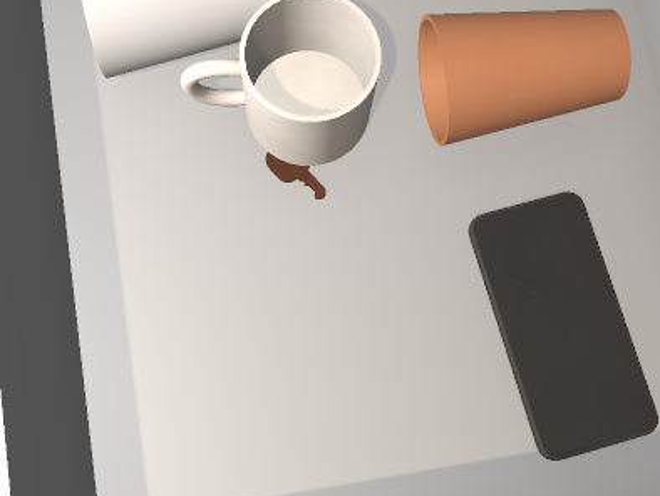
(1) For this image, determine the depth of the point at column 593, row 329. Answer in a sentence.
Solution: It's roughly 22.2 in from the lens.
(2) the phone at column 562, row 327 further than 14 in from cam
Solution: yes
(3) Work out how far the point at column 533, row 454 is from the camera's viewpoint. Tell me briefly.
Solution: Somewhere near 21.8 in.
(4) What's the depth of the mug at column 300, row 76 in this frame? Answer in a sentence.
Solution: Its depth is about 23.4 in.
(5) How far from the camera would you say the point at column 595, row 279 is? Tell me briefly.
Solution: Roughly 22.5 in.
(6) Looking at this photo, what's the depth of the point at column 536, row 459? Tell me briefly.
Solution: 21.8 in.
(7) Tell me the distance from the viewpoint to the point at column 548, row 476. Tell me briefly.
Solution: Somewhere near 21.7 in.
